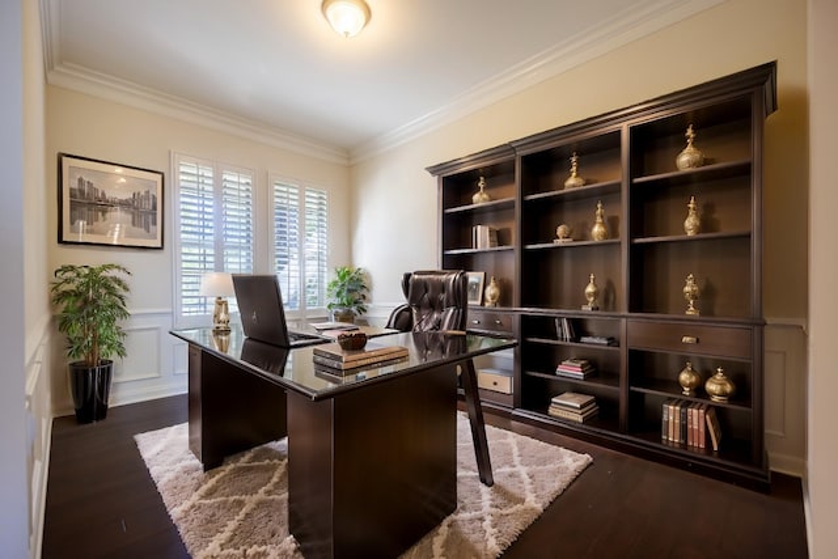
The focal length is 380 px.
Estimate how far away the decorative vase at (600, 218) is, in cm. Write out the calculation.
Edges: (599, 201), (599, 241)
Actual size ≈ 28.6 cm
Size in pixels = 241 - 201 = 40 px
Depth = focal length * actual size / size in pixels = 380 * 28.6 / 40 = 271.7 cm
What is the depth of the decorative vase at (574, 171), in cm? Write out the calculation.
Edges: (573, 152), (583, 186)
Actual size ≈ 26.0 cm
Size in pixels = sqrt((583 - 573)^2 + (186 - 152)^2) = 35 px
Depth = focal length * actual size / size in pixels = 380 * 26.0 / 35 = 282.3 cm
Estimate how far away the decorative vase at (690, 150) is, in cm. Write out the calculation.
Edges: (690, 123), (690, 169)
Actual size ≈ 27.5 cm
Size in pixels = 169 - 123 = 46 px
Depth = focal length * actual size / size in pixels = 380 * 27.5 / 46 = 227.2 cm
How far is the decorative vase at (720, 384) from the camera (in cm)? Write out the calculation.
Edges: (710, 376), (728, 400)
Actual size ≈ 17.0 cm
Size in pixels = sqrt((728 - 710)^2 + (400 - 376)^2) = 30 px
Depth = focal length * actual size / size in pixels = 380 * 17.0 / 30 = 215.3 cm
